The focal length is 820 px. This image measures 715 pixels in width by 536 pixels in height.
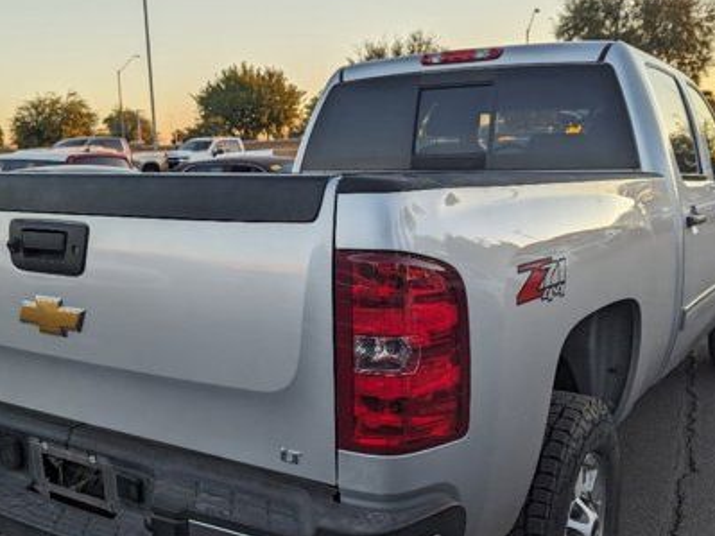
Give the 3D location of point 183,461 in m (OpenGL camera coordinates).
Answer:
(-0.44, -0.49, -2.06)

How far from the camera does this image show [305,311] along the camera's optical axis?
178 centimetres

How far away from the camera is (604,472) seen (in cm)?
267

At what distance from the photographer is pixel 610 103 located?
3.64m

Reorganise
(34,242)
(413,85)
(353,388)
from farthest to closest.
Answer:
(413,85) → (34,242) → (353,388)

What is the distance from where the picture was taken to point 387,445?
1.79m

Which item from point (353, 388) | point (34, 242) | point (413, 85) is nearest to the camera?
point (353, 388)

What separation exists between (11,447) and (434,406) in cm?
134

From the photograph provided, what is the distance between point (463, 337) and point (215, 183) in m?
0.68

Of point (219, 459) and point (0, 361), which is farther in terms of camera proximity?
point (0, 361)

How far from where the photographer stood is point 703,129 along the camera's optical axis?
15.2ft

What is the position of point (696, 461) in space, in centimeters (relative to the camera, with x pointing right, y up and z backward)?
(170, -97, -414)

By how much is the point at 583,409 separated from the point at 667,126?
1.87m

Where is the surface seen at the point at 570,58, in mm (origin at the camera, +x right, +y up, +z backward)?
(962, 947, -3761)

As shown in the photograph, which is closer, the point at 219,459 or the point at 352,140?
the point at 219,459

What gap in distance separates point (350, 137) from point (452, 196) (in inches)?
101

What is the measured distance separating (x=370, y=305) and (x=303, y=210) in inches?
10.1

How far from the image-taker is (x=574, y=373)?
107 inches

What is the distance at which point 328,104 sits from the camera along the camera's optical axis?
4514mm

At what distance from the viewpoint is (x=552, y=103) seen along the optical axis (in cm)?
377

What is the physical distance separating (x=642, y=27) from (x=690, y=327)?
44.4 m

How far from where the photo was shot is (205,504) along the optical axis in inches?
74.8

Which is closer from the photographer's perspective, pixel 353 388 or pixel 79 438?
pixel 353 388
